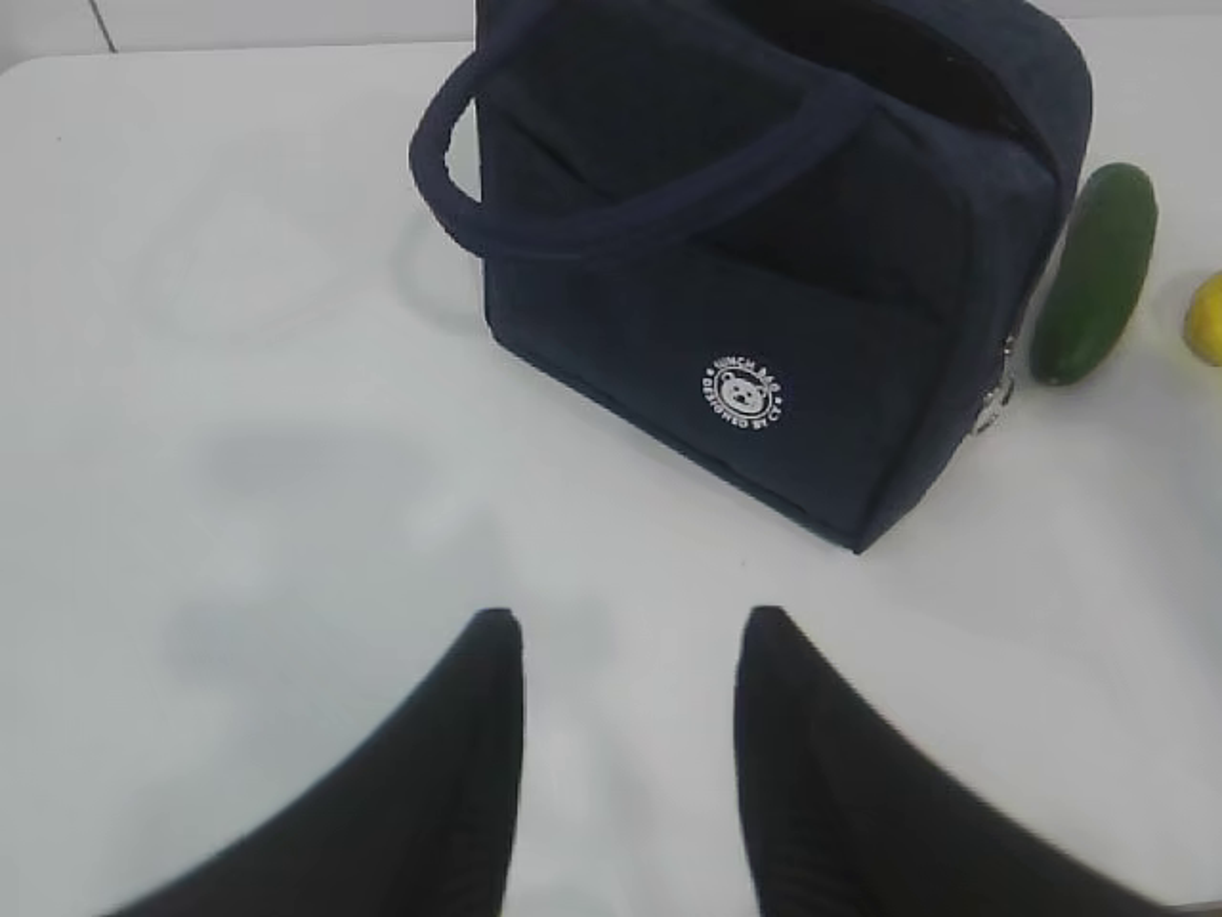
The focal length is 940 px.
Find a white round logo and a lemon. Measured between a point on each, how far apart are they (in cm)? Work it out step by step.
White round logo: pixel (739, 390), depth: about 36.0 cm
Lemon: pixel (1203, 325), depth: about 44.5 cm
Offset in the image plane: about 23.1 cm
Depth offset = 44.5 - 36.0 = 8.5 cm
Total distance = sqrt(offset in the image plane^2 + depth offset^2) = sqrt(23.1^2 + 8.5^2) = 24.6 cm
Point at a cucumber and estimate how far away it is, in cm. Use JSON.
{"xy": [1110, 239], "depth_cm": 44.6}
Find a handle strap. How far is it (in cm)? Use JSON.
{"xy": [631, 228], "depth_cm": 26.1}
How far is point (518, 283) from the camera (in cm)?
42.0
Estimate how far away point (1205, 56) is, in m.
0.617
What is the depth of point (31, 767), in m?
0.340
